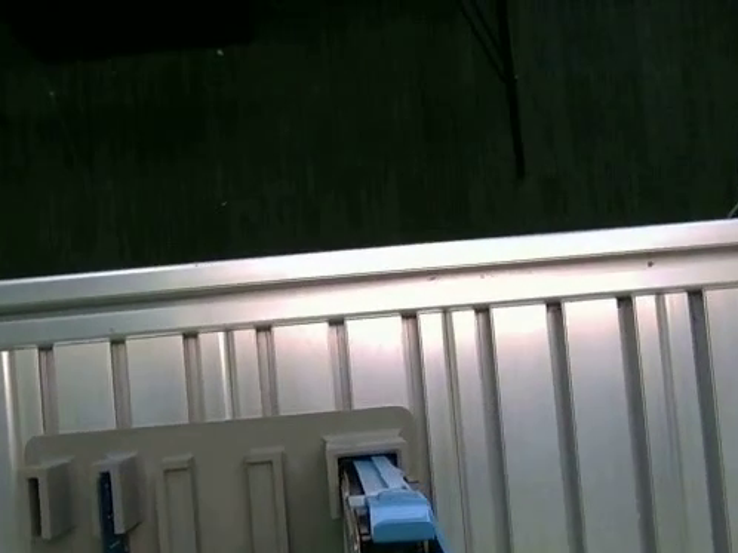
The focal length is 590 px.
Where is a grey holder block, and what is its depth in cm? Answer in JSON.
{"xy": [49, 478], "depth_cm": 28.5}
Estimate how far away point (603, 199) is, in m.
1.129
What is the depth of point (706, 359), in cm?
32.0
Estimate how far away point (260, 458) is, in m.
0.298
